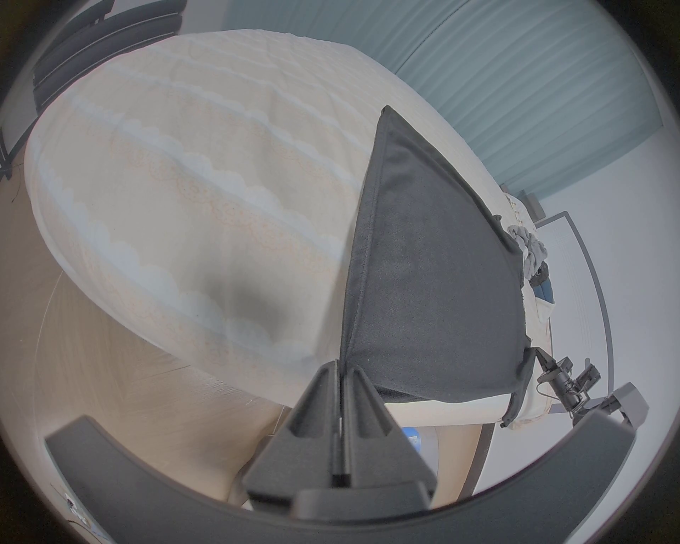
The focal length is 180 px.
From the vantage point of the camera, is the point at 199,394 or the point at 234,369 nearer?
the point at 234,369

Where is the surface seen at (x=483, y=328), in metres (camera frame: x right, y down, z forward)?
(0.185, 0.071, 0.191)

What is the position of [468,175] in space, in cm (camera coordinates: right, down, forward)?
(39.2, -29.2, 44.4)

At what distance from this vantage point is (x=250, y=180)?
110 millimetres

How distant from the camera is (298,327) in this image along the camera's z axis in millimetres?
102

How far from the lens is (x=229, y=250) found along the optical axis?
93 millimetres

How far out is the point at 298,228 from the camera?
11.9 cm

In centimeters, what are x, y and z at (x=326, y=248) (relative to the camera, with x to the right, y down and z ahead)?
(-0.8, -1.6, 12.6)

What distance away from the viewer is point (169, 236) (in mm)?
78

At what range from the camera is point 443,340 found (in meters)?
0.15

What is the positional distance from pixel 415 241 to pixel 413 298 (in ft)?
0.19

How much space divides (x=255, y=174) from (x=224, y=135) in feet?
0.16

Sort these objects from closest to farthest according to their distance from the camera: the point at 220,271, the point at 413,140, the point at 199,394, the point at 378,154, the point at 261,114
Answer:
the point at 220,271
the point at 261,114
the point at 378,154
the point at 413,140
the point at 199,394

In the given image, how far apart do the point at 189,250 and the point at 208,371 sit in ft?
0.23

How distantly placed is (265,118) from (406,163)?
0.583 ft

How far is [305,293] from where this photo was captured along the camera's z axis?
10.9 centimetres

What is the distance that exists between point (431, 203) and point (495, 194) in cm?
87.3

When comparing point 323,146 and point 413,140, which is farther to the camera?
point 413,140

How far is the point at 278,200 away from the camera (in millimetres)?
117

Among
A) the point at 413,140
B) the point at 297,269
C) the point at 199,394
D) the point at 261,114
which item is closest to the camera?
the point at 297,269

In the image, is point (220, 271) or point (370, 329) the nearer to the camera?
point (220, 271)

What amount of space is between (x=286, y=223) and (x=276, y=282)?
4.0 centimetres

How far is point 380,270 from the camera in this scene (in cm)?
13.9
